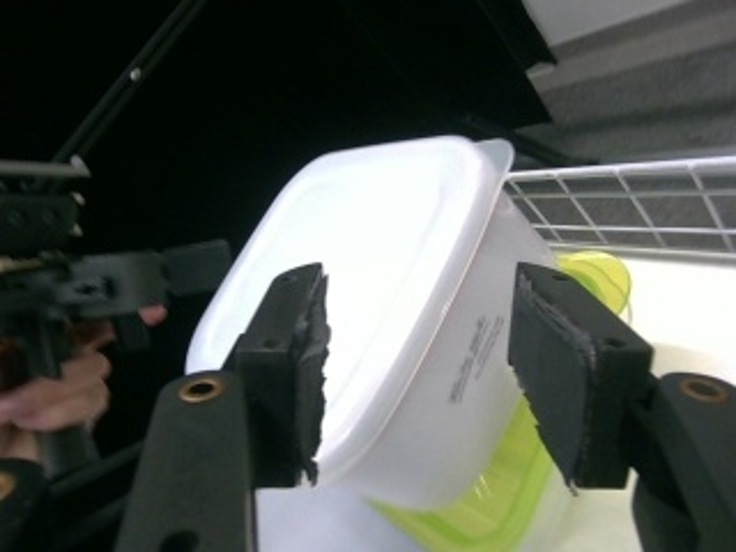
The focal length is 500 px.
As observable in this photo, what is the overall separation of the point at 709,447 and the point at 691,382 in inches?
0.57

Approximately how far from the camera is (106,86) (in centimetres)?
98.5

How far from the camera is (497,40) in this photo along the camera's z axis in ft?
4.62

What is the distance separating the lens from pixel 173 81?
3.376 feet

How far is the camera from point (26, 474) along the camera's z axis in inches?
2.19

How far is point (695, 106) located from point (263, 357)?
156.8 centimetres

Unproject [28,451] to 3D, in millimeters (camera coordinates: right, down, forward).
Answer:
(-182, 95, 270)

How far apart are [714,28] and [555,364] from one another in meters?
1.76

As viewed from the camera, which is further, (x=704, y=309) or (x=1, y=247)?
(x=1, y=247)

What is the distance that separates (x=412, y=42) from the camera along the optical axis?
133.8cm

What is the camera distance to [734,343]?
0.17 meters

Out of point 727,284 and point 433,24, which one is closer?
point 727,284

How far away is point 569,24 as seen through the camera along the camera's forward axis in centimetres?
171.5

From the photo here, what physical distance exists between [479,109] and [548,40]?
576 millimetres

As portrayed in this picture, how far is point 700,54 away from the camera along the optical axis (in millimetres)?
1369

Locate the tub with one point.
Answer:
(396, 256)

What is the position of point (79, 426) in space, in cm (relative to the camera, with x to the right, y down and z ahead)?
(-15.5, 8.1, 27.0)

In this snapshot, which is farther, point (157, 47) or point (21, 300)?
point (157, 47)
